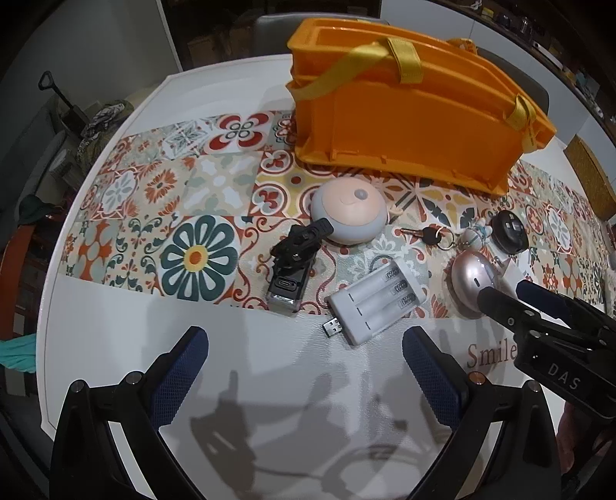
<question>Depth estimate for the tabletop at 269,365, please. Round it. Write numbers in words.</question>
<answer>Eighteen centimetres</answer>
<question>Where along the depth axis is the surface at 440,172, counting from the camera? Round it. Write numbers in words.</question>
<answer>Twenty-three centimetres</answer>
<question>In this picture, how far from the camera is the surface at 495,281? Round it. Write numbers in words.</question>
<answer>Seventeen centimetres</answer>
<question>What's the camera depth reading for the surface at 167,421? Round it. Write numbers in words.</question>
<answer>Six centimetres</answer>
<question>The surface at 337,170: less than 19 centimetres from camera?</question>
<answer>No</answer>
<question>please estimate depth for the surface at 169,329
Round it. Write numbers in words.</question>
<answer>Nineteen centimetres</answer>
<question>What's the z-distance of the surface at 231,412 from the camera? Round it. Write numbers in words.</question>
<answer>Seventeen centimetres</answer>
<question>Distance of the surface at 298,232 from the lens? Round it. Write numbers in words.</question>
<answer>Seventeen centimetres</answer>
